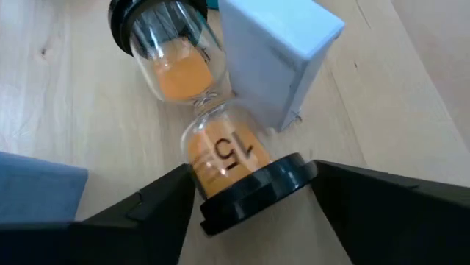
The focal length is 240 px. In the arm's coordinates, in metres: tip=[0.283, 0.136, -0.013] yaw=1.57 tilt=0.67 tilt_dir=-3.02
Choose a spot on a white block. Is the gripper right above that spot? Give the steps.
White block: at (283, 51)
Where the gripper would land: (257, 172)
Gap right in the image ≈ 0.007 m
Gap up in the image ≈ 0.024 m
Image right, in the arm's axes = (cos(yaw), sin(yaw)) = (cos(1.57), sin(1.57)) = (0.001, 1.000)
Image up, in the arm's axes = (-sin(yaw), cos(yaw)) = (-1.000, 0.001)
Move = gap right × image right + gap up × image up = 0.007 × (0.001, 1.000) + 0.024 × (-1.000, 0.001) = (-0.024, 0.007) m
New position = tip + move = (0.283, 0.136) + (-0.024, 0.007) = (0.259, 0.143) m
Distance to move = √((-0.024)² + 0.007²) = 0.025 m
Lined up (within 0.02 m)? 0.025 ≥ 0.02, so no
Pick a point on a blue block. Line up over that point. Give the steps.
Blue block: at (37, 191)
Where the gripper would land: (257, 172)
Gap right in the image ≈ -0.085 m
Gap up in the image ≈ -0.010 m
Image right, in the arm's axes = (cos(yaw), sin(yaw)) = (cos(1.57), sin(1.57)) = (0.001, 1.000)
Image up, in the arm's axes = (-sin(yaw), cos(yaw)) = (-1.000, 0.001)
Move = gap right × image right + gap up × image up = -0.085 × (0.001, 1.000) + (-0.010) × (-1.000, 0.001) = (0.010, -0.085) m
New position = tip + move = (0.283, 0.136) + (0.010, -0.085) = (0.293, 0.051) m
Distance to move = √(0.010² + (-0.085)²) = 0.086 m
Lined up to begin with (within 0.02 m)? 0.086 ≥ 0.02, so no
